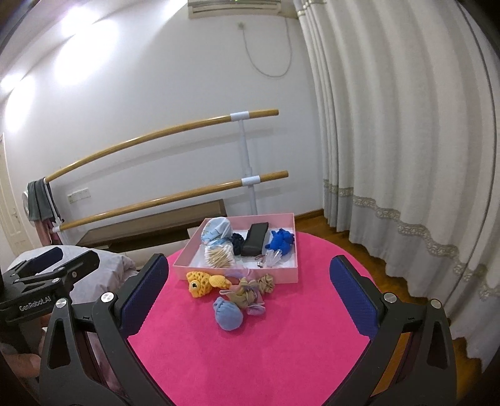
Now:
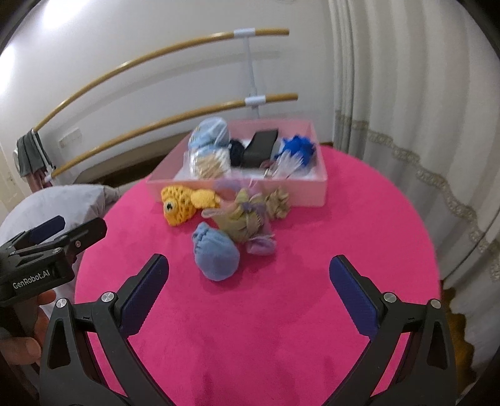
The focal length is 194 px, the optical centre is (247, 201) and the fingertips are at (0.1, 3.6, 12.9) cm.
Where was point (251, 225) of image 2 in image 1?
[249, 298]
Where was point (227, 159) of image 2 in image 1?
[231, 251]
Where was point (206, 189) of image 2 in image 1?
[219, 275]
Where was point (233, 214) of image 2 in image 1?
[238, 292]
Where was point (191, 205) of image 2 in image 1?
[209, 285]
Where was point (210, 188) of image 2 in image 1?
[221, 274]
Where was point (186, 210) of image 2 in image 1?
[206, 288]
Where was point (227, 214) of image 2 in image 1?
[235, 292]
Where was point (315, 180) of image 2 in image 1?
[291, 267]
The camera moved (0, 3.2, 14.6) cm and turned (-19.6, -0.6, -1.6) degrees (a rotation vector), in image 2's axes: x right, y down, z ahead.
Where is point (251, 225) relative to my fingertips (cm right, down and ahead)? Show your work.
Match in image 1: (249, 298)
Lens distortion: small
With the camera's turn undone = (249, 298) rotated by (19.6, 0.6, 1.6) degrees = (249, 225)
Disparity in x = 249 - 251 = -2 px, too small to triangulate
Depth by eye ≈ 21.0 cm
Right of the camera = (x - centre x) * depth / focal length = (251 - 247) * 21.0 / 194 = 0.4 cm
Down from the camera = (y - centre y) * depth / focal length = (225 - 201) * 21.0 / 194 = 2.6 cm
From the fingertips = (right, down, depth) - fingertips = (0.4, 2.6, 21.0) - (0.1, 3.6, 12.9) = (0.3, -1.0, 8.1) cm
Is that point where the fingertips would close? no
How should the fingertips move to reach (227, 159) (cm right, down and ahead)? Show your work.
Match in image 1: (231, 251)
Lens distortion: too large to triangulate
Depth by eye ≈ 31.3 cm
Right of the camera ≈ -3.4 cm
Down from the camera ≈ -7.0 cm
From the fingertips = (right, down, depth) - fingertips = (-3.4, -7.0, 31.3) - (0.1, 3.6, 12.9) = (-3.5, -10.6, 18.4) cm
Is that point where the fingertips would close? no
